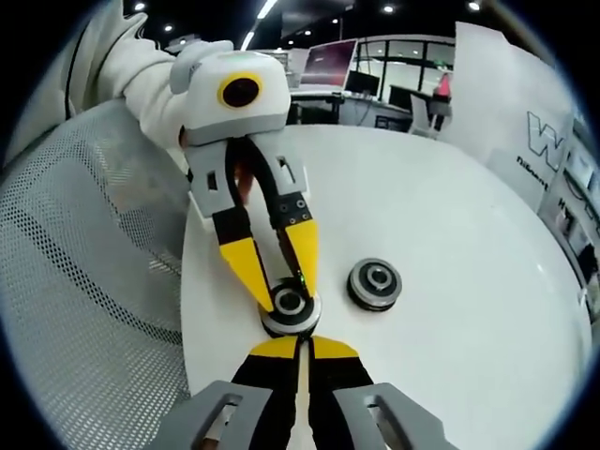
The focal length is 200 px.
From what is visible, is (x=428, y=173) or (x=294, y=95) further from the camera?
(x=294, y=95)

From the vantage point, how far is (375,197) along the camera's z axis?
254mm

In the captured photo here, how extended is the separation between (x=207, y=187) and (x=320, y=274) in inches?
4.30

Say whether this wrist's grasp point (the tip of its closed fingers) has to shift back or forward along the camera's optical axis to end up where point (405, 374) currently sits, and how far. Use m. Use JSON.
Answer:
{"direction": "back", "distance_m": 0.025}

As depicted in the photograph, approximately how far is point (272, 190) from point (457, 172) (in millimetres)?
562

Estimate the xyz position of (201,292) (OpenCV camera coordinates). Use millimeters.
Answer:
(-81, 44, 140)

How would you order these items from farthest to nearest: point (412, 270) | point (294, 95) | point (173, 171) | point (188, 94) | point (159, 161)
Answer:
point (294, 95) → point (173, 171) → point (159, 161) → point (412, 270) → point (188, 94)

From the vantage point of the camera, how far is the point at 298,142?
399mm

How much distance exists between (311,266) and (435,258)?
0.150 metres

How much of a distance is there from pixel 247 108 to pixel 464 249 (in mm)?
279

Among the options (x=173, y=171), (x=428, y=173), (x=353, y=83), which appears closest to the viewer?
(x=173, y=171)

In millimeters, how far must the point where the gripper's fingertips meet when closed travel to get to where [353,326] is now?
33

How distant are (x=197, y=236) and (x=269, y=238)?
0.077m

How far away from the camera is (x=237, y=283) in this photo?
150 mm

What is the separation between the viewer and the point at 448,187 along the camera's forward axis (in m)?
0.320

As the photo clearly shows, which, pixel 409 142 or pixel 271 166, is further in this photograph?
pixel 409 142

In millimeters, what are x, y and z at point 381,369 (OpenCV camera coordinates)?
(54, 90, 106)

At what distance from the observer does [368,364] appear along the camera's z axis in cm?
10.9

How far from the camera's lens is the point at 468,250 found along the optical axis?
0.633 ft

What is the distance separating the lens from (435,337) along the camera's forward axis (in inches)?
4.71

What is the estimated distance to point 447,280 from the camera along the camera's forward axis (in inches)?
6.30

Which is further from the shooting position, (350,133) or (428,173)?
(350,133)

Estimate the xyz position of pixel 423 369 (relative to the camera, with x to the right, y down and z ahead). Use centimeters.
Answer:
(8.9, 9.7, 10.1)

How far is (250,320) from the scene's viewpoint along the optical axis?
129 mm

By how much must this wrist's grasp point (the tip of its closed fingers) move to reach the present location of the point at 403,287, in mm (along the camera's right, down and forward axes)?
(85, -19, 29)

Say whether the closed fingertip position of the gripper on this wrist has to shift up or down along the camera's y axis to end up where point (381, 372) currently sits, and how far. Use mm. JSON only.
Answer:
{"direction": "down", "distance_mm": 29}

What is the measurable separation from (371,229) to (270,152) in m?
0.134
